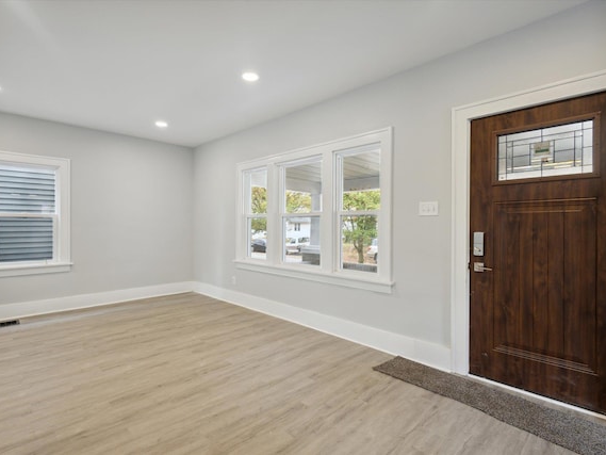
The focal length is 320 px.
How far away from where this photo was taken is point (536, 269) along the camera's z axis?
2.43 meters

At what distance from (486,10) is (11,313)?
6.26 meters

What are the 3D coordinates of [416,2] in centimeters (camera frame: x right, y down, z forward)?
(78, -153, 221)

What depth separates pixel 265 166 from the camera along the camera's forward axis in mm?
4765

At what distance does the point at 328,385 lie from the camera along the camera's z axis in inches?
102

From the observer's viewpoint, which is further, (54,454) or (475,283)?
(475,283)

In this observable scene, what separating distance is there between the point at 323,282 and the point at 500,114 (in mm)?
2457

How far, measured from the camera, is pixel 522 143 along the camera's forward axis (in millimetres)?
2525

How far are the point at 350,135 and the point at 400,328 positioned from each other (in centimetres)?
211

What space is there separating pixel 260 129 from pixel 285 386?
3.57m

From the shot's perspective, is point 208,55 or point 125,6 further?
point 208,55

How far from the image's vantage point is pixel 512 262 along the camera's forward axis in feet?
8.35

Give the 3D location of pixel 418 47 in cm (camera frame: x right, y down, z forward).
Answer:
(98, -153, 275)

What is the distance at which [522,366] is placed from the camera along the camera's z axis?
8.14ft

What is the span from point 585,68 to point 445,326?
2174 millimetres

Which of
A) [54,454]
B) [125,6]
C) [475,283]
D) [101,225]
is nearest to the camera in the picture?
[54,454]

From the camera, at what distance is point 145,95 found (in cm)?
375

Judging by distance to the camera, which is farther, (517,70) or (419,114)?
(419,114)

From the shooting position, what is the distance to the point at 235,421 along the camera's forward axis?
83.0 inches

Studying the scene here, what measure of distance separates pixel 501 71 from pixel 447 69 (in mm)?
446

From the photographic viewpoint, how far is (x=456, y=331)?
278cm

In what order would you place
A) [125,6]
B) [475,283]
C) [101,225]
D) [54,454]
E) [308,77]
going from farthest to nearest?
[101,225]
[308,77]
[475,283]
[125,6]
[54,454]

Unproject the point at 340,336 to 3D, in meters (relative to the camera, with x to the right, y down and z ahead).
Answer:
(0.42, 1.24, 3.69)
